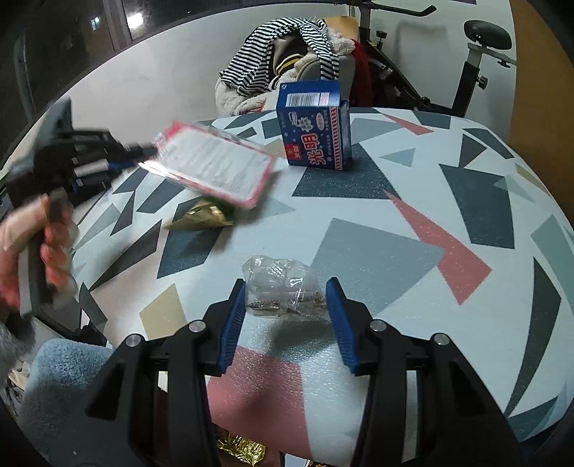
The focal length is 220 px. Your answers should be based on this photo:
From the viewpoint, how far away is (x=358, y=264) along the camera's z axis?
0.549 ft

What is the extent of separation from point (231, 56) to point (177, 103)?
1.220 feet

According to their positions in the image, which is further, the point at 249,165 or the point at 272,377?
the point at 249,165

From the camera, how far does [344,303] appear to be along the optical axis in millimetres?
97

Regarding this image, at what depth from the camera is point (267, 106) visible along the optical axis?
2.253ft

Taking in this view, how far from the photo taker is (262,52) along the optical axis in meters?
0.649

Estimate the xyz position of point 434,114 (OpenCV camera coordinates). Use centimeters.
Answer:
(34.0, -26.7, 37.2)

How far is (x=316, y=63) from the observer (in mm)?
543

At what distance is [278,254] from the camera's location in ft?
0.626

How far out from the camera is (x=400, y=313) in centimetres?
13.1

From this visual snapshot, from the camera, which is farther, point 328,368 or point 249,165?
point 249,165

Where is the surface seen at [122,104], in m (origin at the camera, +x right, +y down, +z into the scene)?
(-0.821, -0.626, 0.734)

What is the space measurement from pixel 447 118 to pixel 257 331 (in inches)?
21.22

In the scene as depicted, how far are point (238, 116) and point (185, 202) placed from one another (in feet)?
1.268

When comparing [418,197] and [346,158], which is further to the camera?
[346,158]

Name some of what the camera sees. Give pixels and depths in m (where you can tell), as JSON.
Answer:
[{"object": "blue box", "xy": [315, 126], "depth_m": 0.231}, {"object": "crumpled clear plastic bag", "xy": [282, 287]}, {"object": "patterned table", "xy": [448, 222], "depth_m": 0.171}, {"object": "exercise bike", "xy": [476, 53]}, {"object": "gold foil wrapper", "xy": [202, 216], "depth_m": 0.194}]

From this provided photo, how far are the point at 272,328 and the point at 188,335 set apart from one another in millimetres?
85

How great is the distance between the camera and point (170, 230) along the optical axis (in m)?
0.250
